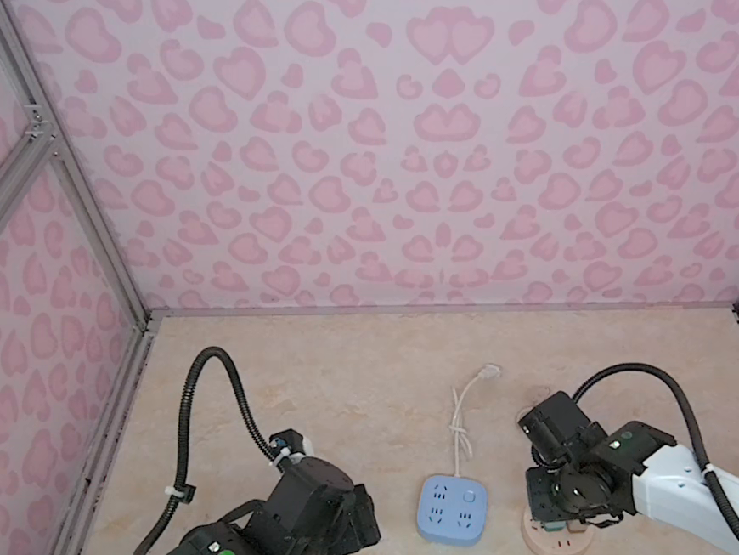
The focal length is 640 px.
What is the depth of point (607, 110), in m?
0.967
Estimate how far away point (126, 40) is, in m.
0.884
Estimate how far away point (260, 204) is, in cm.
108.9
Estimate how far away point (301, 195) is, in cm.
107.1
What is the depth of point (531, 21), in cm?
87.5
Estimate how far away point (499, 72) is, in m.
0.930
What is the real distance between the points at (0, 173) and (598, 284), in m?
0.995
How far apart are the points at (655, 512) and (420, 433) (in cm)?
52.4
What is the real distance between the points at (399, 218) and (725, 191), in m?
0.555
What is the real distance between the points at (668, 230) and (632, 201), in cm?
9.9
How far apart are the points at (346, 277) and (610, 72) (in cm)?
56.2
